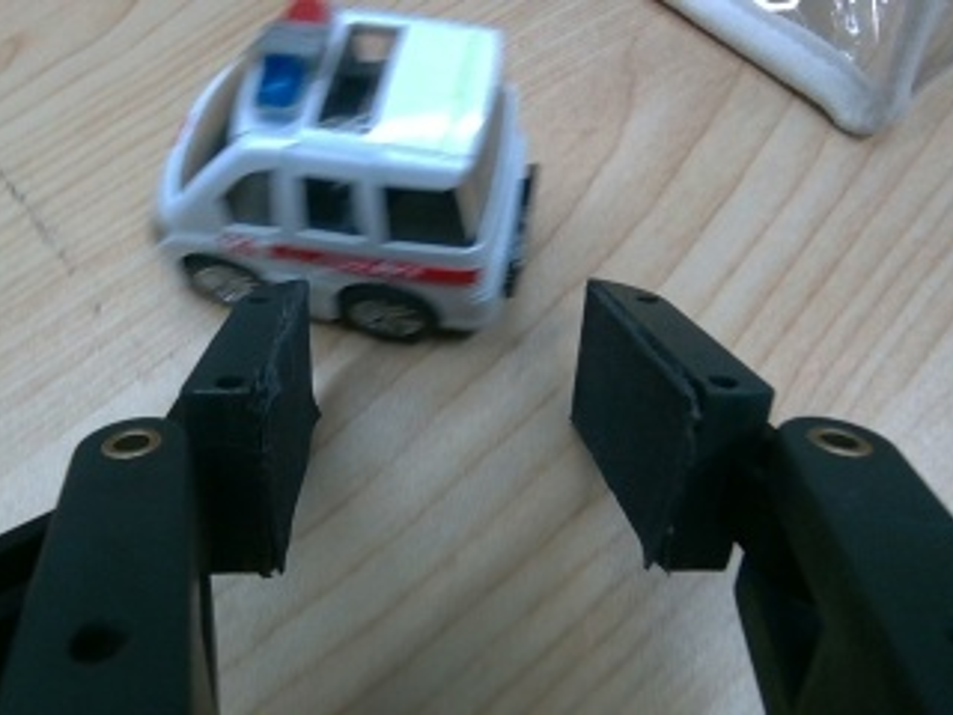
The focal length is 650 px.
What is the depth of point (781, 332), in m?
0.114
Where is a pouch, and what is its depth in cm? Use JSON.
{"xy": [844, 70], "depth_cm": 13.2}
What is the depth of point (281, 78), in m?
0.100
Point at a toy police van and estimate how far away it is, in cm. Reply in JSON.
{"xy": [352, 171], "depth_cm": 9.3}
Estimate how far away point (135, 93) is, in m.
0.142
